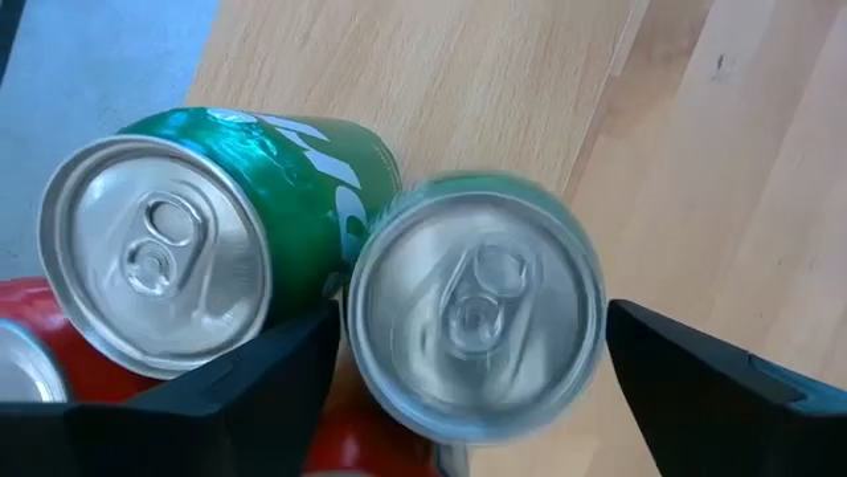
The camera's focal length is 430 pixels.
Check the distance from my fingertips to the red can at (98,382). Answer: ~9.3 centimetres
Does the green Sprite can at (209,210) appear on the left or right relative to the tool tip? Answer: left
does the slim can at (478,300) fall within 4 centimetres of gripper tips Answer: yes
